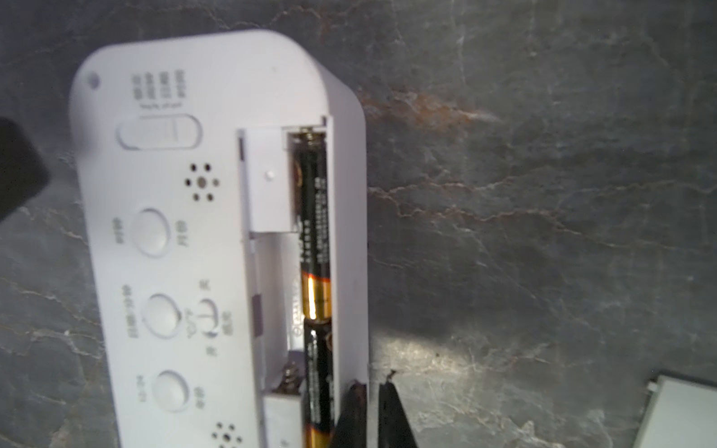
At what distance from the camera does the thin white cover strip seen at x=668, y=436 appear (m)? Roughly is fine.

Roughly 0.10 m from the viewpoint.

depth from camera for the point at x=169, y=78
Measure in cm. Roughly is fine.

Around 8 cm.

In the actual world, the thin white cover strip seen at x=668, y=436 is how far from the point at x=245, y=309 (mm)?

Roughly 153 mm in a straight line.

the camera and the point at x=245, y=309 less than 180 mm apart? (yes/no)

yes

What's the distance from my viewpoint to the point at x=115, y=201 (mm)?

Its depth is about 87 mm.

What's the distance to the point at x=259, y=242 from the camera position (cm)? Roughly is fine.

Its depth is about 8 cm.

